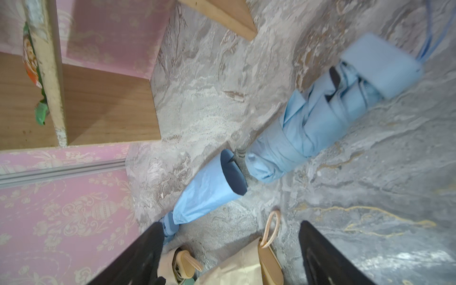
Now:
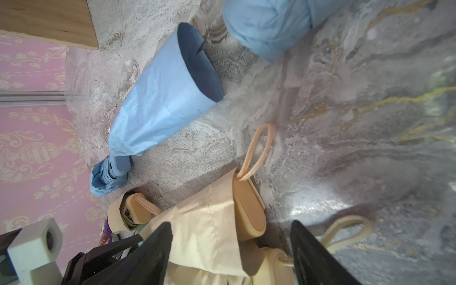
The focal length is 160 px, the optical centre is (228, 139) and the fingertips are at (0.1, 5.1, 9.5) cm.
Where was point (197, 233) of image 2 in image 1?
out of view
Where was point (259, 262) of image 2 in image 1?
out of view
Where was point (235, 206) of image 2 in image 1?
[261, 267]
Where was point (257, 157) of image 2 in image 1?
[272, 231]
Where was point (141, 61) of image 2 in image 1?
[192, 155]
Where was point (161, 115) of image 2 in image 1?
[209, 201]
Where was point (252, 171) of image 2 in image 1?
[270, 241]
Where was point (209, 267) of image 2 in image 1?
out of view
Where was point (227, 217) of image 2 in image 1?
[256, 276]
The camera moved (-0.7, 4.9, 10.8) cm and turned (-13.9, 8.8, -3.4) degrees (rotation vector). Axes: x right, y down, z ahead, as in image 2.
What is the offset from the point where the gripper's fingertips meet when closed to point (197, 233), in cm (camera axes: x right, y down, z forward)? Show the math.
Match in image 1: out of view, so can't triangulate
Depth: about 15.1 cm
Right of the camera: about -2.9 cm
Down from the camera: about 8.3 cm
Offset = (right, down, depth) - fingertips = (-2.9, 8.3, 15.1) - (0.1, 5.1, 9.5) = (-3.0, 3.2, 5.6) cm
Between the fingers? no
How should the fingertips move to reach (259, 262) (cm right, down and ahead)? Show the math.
Match in image 1: out of view, so can't triangulate
Depth: about 12.8 cm
Right of the camera: about 2.5 cm
Down from the camera: about 9.2 cm
Offset = (right, down, depth) - fingertips = (2.5, 9.2, 12.8) - (0.1, 5.1, 9.5) = (2.4, 4.1, 3.3) cm
Between the fingers? no
